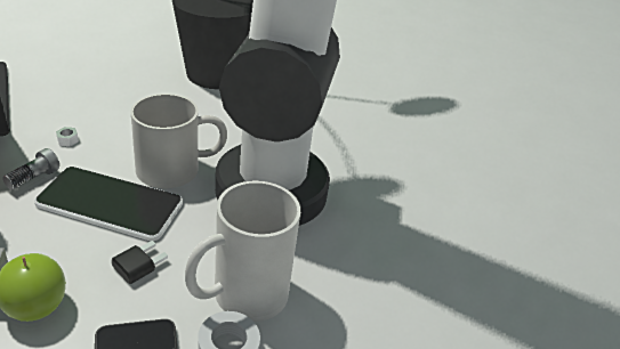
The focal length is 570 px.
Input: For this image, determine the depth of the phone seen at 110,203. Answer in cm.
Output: 63 cm
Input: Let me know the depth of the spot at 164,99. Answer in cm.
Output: 68 cm
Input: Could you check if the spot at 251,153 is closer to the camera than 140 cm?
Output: Yes
